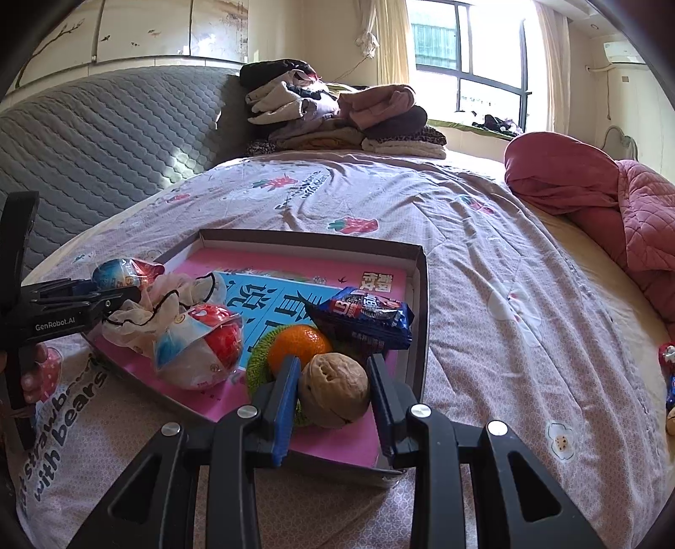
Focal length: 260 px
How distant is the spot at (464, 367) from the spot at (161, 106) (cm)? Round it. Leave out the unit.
121
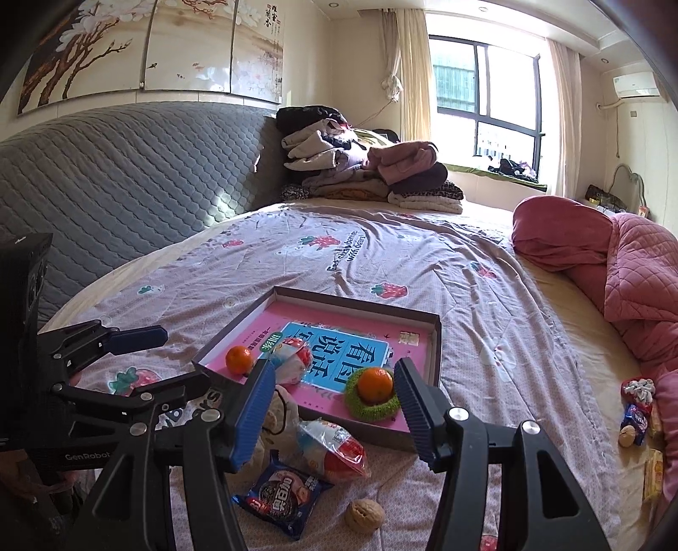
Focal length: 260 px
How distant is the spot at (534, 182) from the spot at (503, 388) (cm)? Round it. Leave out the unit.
307
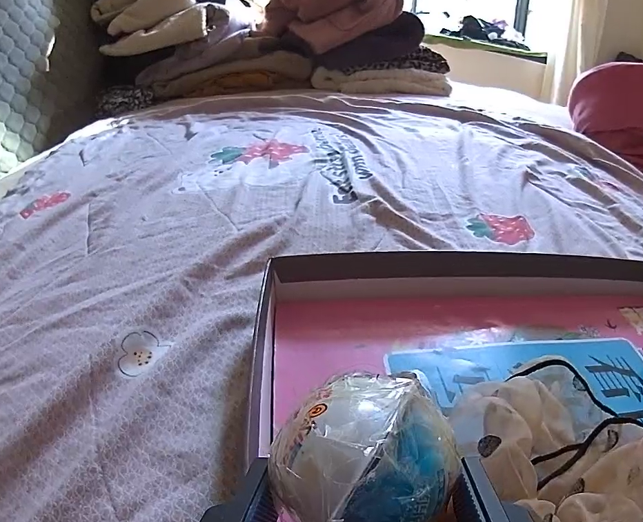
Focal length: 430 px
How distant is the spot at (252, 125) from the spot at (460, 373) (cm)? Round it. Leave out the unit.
54
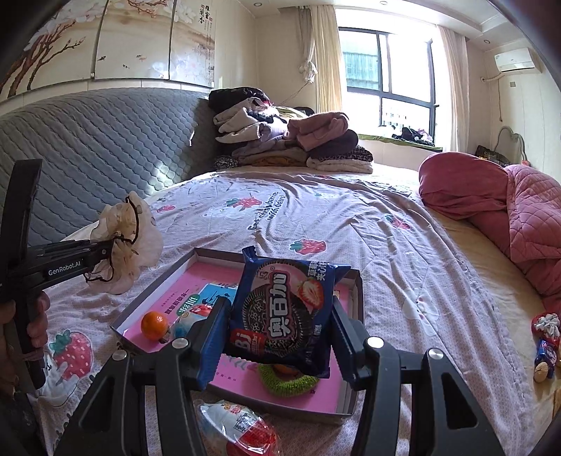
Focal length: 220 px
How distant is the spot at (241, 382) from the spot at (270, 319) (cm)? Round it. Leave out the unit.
15
